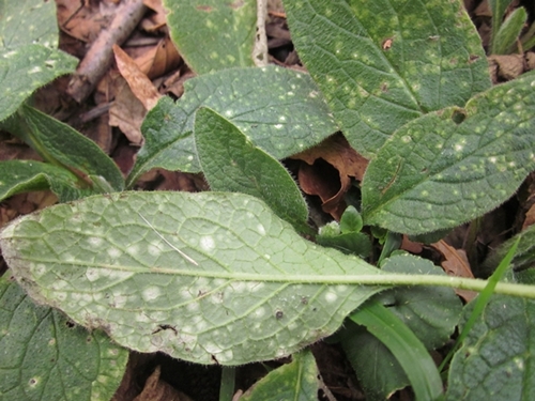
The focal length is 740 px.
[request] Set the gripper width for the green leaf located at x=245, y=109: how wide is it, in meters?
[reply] 0.026m
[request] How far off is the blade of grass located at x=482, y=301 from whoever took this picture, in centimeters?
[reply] 19.6cm
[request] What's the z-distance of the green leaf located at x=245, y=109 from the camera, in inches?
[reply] 9.6in
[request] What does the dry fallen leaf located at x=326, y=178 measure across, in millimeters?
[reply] 24mm
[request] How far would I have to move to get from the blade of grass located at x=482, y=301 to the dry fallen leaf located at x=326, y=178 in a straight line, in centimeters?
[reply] 7.4cm
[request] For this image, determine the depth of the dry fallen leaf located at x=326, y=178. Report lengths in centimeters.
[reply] 25.0cm
